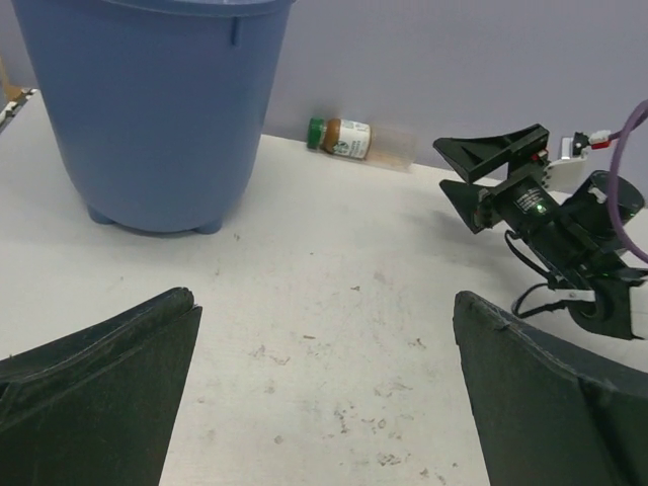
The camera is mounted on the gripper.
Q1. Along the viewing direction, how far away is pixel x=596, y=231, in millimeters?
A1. 427 mm

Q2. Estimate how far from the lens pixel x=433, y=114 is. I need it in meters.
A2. 0.686 m

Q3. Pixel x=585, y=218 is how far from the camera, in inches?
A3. 16.9 in

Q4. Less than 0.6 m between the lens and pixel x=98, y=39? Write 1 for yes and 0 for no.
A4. 1

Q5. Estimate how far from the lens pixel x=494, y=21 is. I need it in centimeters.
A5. 58.4 cm

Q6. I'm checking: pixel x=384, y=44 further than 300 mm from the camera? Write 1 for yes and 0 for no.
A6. 1

